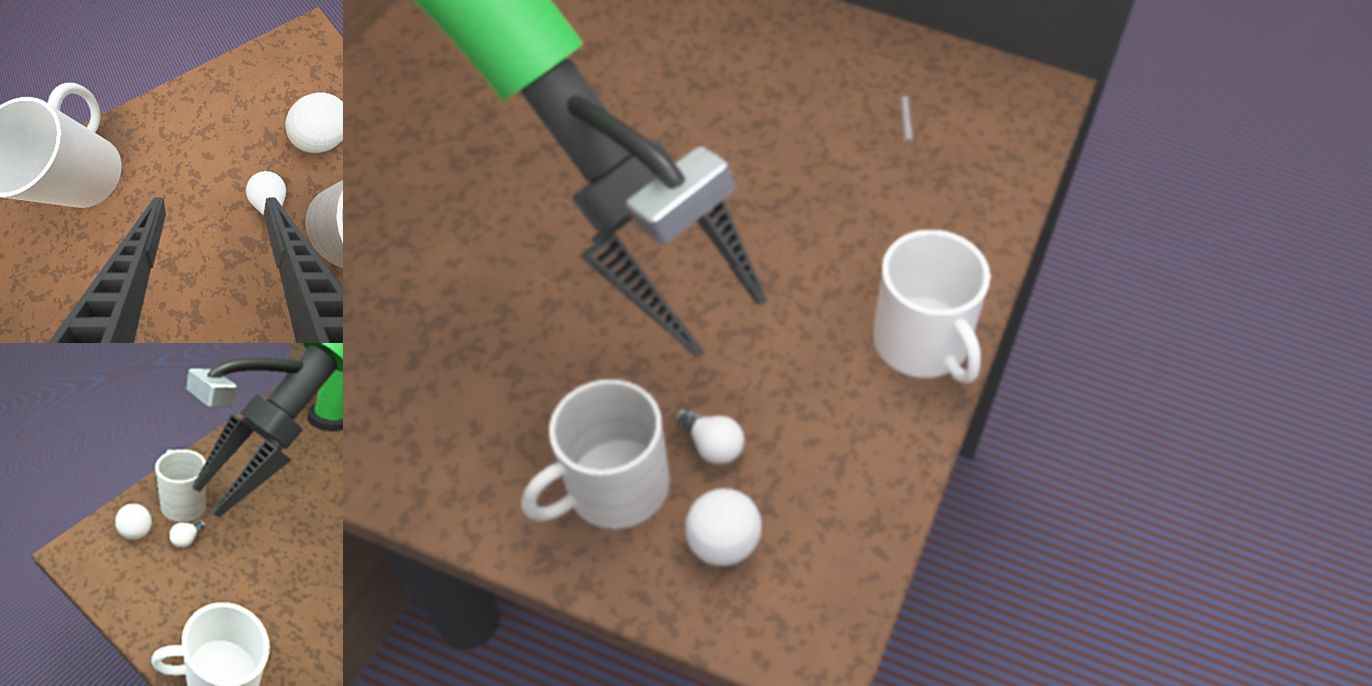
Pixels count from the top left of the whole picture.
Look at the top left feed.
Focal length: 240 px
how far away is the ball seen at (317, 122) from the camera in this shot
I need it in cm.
18.1 centimetres
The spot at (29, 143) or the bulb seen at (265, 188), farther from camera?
the spot at (29, 143)
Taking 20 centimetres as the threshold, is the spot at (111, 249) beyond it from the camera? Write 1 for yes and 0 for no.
1
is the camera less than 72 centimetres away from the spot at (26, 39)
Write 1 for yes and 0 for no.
0
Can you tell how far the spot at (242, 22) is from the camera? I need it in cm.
130.4 centimetres
